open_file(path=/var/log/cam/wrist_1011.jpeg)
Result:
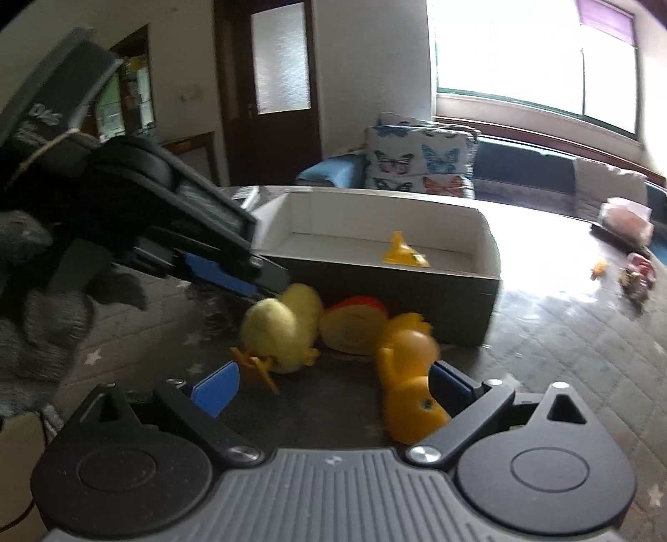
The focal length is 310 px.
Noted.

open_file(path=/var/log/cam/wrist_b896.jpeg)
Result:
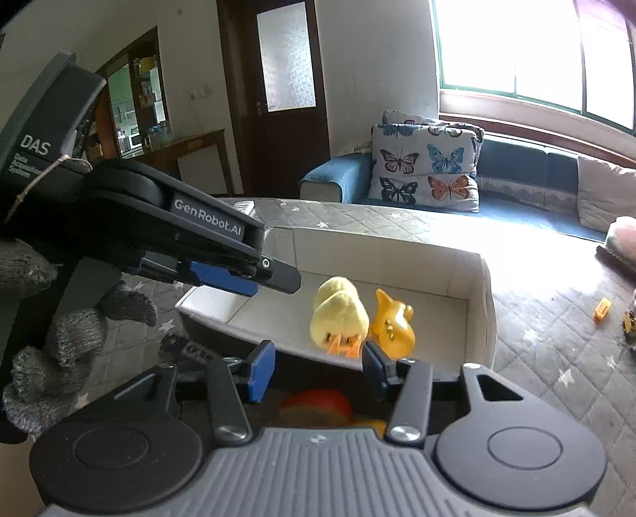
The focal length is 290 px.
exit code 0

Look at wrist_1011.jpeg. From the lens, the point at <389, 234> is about 425 millimeters away.
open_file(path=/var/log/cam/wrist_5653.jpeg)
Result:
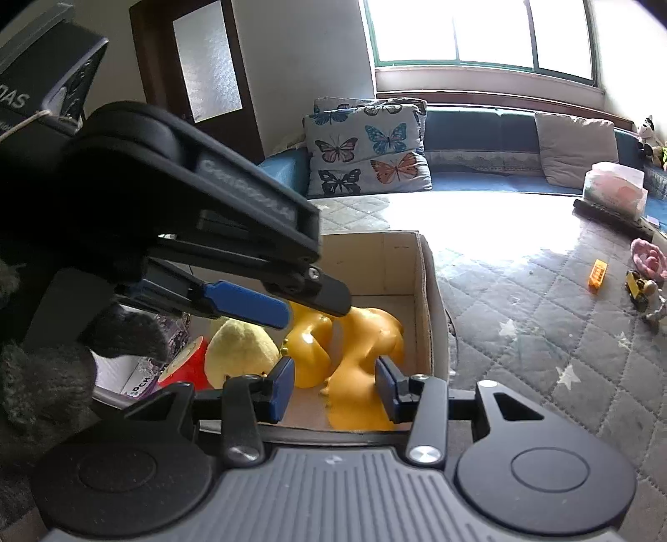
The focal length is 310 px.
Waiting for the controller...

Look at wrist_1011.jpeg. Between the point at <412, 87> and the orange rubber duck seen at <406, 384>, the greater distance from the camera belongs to the point at <412, 87>.
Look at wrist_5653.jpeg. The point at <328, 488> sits 47 millimeters from the camera.
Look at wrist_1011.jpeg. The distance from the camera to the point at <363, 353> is 255 millimeters.
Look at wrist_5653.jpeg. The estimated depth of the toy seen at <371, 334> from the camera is 190 millimeters.
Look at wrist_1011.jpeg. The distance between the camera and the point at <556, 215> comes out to 542 millimeters.
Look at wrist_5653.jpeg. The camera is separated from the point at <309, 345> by 207 millimeters.
